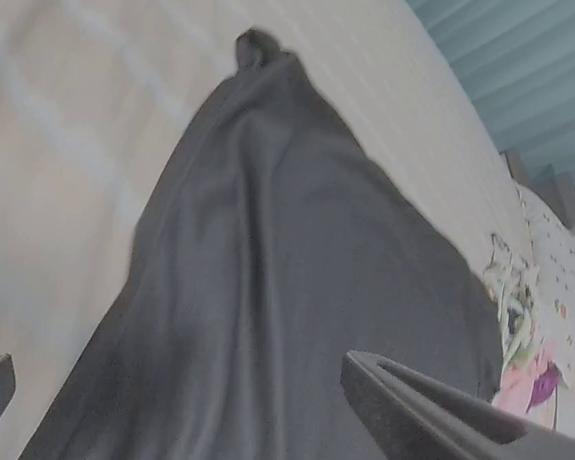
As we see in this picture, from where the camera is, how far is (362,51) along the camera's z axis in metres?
0.52

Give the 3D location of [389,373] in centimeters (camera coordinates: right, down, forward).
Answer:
(2.6, 3.5, 8.9)

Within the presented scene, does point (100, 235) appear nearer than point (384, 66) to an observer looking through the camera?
Yes

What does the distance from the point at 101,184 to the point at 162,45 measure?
12.2cm

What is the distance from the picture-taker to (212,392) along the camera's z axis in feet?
0.59

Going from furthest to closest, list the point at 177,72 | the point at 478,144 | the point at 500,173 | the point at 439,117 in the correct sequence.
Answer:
1. the point at 500,173
2. the point at 478,144
3. the point at 439,117
4. the point at 177,72

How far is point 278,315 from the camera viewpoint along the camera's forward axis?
0.23 m

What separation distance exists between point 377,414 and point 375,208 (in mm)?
295

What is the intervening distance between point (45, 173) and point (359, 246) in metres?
0.26

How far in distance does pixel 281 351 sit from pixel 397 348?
0.524ft

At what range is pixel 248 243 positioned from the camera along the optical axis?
0.752ft

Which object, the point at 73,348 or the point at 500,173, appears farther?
the point at 500,173

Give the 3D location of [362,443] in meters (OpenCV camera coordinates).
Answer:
(0.067, 0.168, 0.274)

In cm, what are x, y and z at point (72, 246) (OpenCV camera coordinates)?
(-10.0, 1.0, 14.9)

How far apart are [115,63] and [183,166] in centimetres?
8.0

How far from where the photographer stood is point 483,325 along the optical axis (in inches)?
21.42

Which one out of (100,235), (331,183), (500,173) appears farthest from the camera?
(500,173)

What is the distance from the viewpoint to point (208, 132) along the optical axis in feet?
0.73

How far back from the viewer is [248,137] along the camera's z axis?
24.8 cm

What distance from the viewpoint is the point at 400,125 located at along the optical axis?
1.741 ft

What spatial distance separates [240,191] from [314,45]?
0.867ft

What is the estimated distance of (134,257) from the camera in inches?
6.78

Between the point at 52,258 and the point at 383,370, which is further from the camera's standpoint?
the point at 52,258
